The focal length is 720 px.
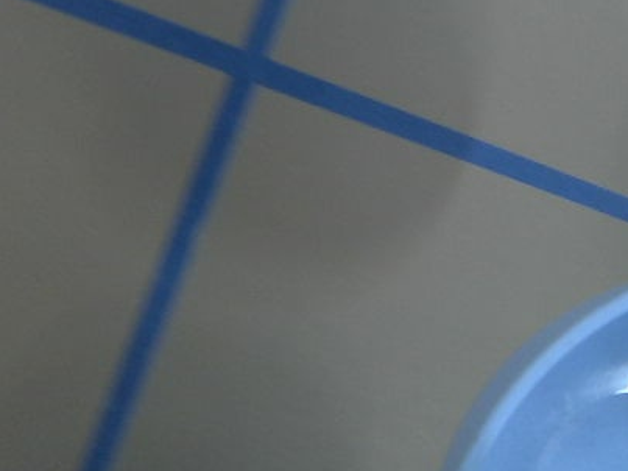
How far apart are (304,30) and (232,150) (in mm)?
50

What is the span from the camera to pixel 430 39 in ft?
0.876

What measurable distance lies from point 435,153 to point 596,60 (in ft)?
0.257

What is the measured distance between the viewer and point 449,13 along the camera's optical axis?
26.6 cm

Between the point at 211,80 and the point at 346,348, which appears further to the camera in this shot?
the point at 346,348

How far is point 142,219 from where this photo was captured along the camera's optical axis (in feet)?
0.848

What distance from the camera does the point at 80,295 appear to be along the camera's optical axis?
0.852ft

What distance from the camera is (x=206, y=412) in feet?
0.912

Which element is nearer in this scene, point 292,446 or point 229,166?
point 229,166

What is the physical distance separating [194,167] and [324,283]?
0.215 feet

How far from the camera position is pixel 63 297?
0.259 metres

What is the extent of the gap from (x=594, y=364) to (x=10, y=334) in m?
0.190

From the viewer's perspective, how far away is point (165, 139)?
254 millimetres

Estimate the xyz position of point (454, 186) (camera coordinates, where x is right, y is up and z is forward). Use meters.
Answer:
(0.055, 0.019, 0.280)

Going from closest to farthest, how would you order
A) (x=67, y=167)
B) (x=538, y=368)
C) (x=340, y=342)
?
1. (x=538, y=368)
2. (x=67, y=167)
3. (x=340, y=342)

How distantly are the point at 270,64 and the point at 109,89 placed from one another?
55 mm

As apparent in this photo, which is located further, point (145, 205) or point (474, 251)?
point (474, 251)

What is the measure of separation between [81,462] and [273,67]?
157 millimetres

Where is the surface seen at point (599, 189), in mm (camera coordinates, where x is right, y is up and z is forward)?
(119, 19, 294)

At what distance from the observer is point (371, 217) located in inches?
10.86

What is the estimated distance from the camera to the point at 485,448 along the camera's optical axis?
173mm

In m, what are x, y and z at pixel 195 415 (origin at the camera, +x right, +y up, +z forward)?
(-0.043, -0.066, 0.277)

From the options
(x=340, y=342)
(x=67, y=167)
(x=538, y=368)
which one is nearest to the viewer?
(x=538, y=368)
